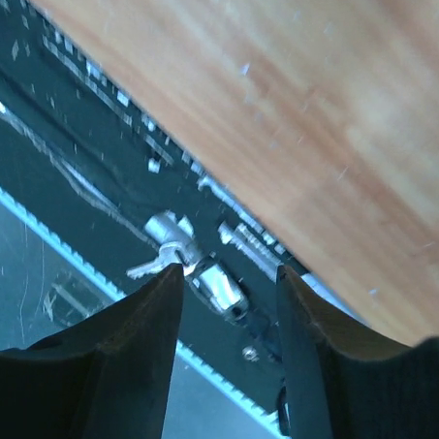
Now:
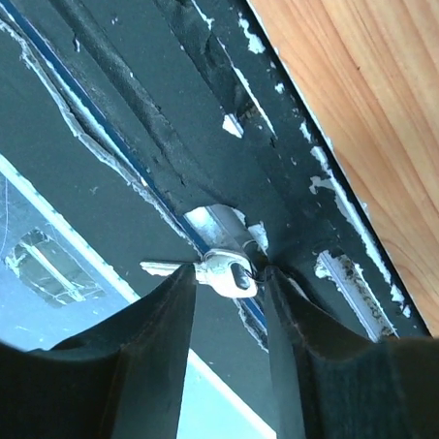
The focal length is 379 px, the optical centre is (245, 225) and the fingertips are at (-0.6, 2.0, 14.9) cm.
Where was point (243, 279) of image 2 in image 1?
[185, 260]
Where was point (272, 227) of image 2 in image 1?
[191, 217]
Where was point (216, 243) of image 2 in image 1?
[164, 240]
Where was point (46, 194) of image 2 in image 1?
[67, 240]
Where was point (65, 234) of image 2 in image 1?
[79, 268]
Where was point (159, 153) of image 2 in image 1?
[123, 193]
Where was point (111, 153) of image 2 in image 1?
[98, 200]
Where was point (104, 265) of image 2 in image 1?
[106, 283]
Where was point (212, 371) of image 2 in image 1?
[205, 363]
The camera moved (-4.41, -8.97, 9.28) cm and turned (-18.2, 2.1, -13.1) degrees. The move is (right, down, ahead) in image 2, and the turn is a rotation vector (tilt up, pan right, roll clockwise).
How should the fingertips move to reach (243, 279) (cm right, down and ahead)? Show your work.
In image 1: (185, 260)
Lens distortion: small
Corrected for the turn = (185, 260) rotated by (18.2, -2.1, 13.1) degrees = (176, 122)
Shift in y = 122 − 279 = -157 px
Pixels from centre = 122 − 225 = -103 px
Depth = (focal length × move down − pixels from centre × move ahead) ÷ shift = (379 × (-8.97) − (-103) × 9.28) ÷ (-157) = (-3399.63 − (-955.84)) ÷ (-157) = -2443.79 ÷ (-157) = 15.6 cm
Right of the camera = (x − centre x) × depth ÷ focal length = (243 − 245) × 15.6 ÷ 379 = -0.1 cm
Down from the camera = (y − centre y) × depth ÷ focal length = (279 − 225) × 15.6 ÷ 379 = 2.2 cm
From the fingertips = (right, down, depth) − fingertips = (-0.1, 2.2, 15.6) − (-0.6, 2.0, 14.9) = (0.5, 0.2, 0.7) cm
If I closed now, would that point be between the fingertips? yes
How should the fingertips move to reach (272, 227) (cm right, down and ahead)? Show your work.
In image 1: (191, 217)
Lens distortion: small
Corrected for the turn = (191, 217) rotated by (18.2, -2.1, 13.1) degrees = (191, 77)
Shift in y = 77 − 227 = -150 px
Pixels from centre = 77 − 225 = -148 px
Depth = (focal length × move down − pixels from centre × move ahead) ÷ shift = (379 × (-8.97) − (-148) × 9.28) ÷ (-150) = (-3399.63 − (-1373.44)) ÷ (-150) = -2026.19 ÷ (-150) = 13.5 cm
Right of the camera = (x − centre x) × depth ÷ focal length = (272 − 245) × 13.5 ÷ 379 = 1.0 cm
Down from the camera = (y − centre y) × depth ÷ focal length = (227 − 225) × 13.5 ÷ 379 = 0.1 cm
From the fingertips = (right, down, depth) − fingertips = (1.0, 0.1, 13.5) − (-0.6, 2.0, 14.9) = (1.6, -1.9, -1.4) cm
If I closed now, would that point be between the fingertips? no
